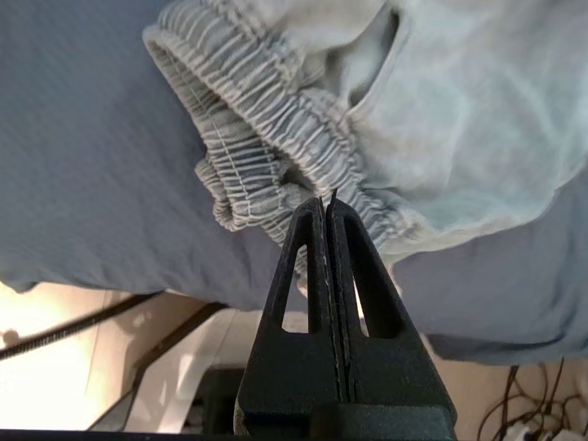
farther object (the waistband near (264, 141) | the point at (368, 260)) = waistband near (264, 141)
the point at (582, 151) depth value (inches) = 14.3
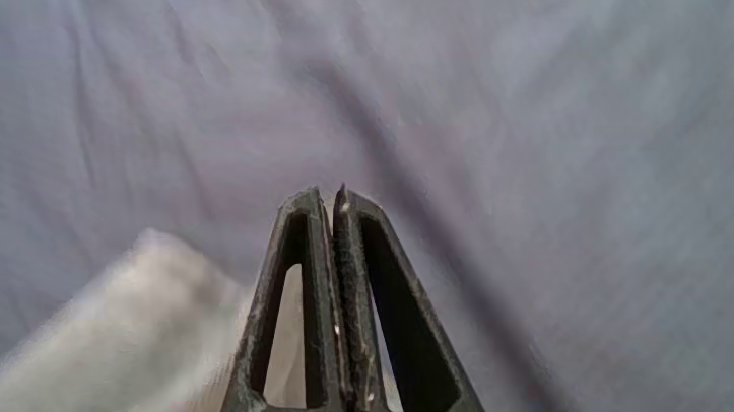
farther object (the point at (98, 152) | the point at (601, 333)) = point at (98, 152)
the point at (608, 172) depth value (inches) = 14.4
